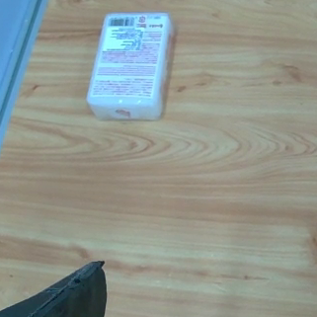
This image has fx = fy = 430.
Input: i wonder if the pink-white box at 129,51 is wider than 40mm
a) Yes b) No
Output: a)
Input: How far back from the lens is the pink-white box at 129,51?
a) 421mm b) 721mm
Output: a)
